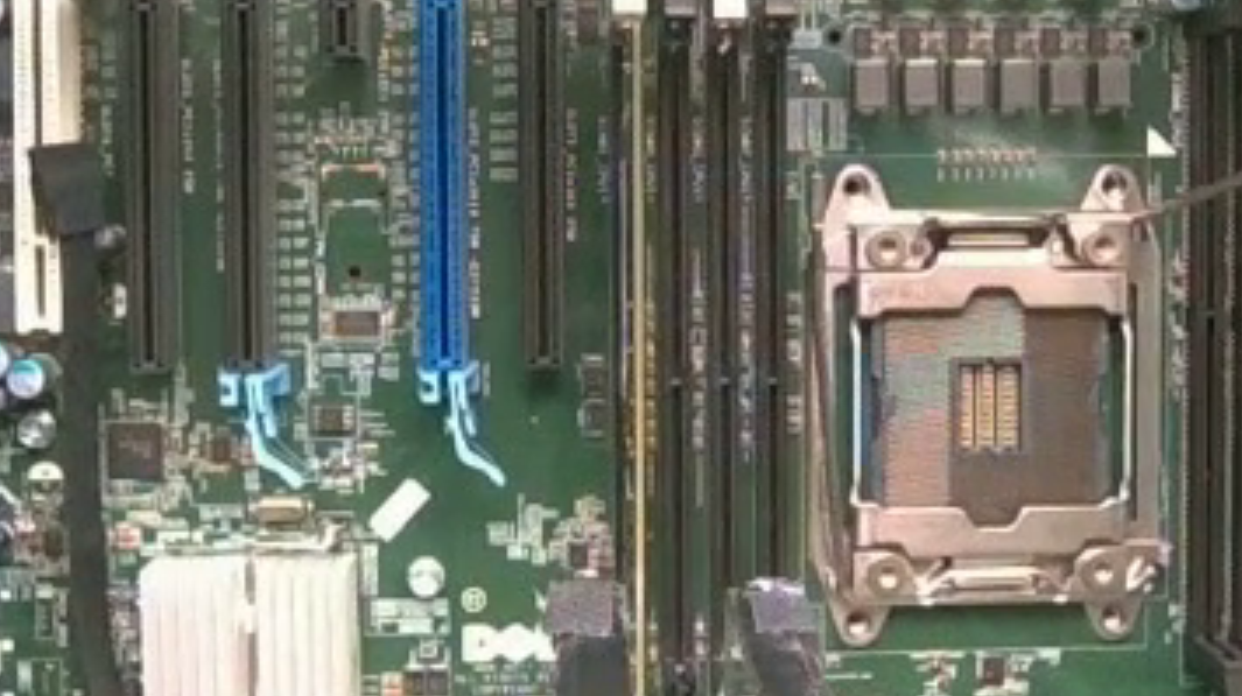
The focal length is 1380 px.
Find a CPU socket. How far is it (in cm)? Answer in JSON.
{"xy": [988, 344], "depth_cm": 29.6}
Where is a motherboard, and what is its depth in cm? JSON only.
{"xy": [456, 159], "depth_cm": 28.8}
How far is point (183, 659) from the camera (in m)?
0.285
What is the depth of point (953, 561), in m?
0.295
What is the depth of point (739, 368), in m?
0.296
